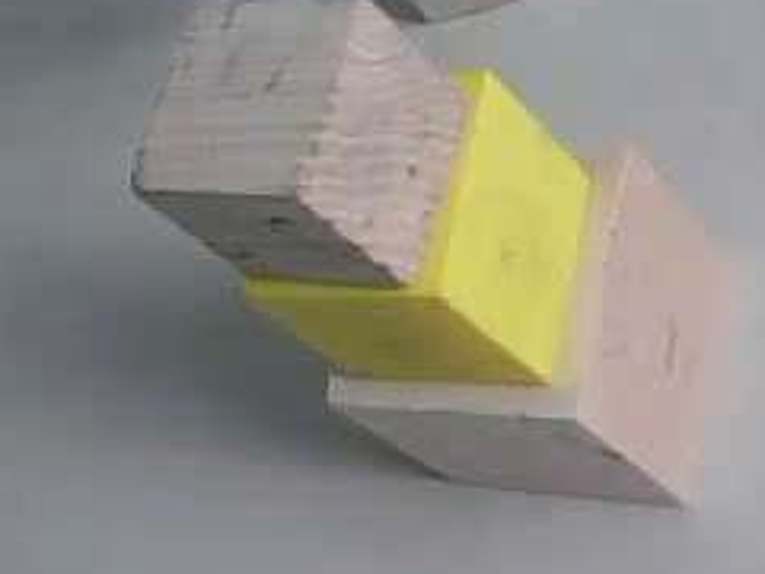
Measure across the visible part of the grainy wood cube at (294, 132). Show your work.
True span ≈ 6.7 cm
Edge pixels: (163, 93), (447, 179)
Span in the image = √((447 - 163)² + (179 - 93)²) = 297 px
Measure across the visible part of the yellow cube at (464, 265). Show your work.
True span ≈ 8.2 cm
Edge pixels: (354, 375), (572, 160)
Span in the image = √((572 - 354)² + (375 - 160)²) = 306 px
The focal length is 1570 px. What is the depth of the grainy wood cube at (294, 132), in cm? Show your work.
Depth = focal length × true span / span in the image = 1570 × 6.7 / 297 = 35.4 cm
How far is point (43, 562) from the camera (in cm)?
57.8
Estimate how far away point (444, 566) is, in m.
0.49
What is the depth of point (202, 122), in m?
0.35
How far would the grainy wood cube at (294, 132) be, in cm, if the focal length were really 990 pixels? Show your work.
Depth = focal length × true span / span in the image = 990 × 6.7 / 297 = 22.3 cm
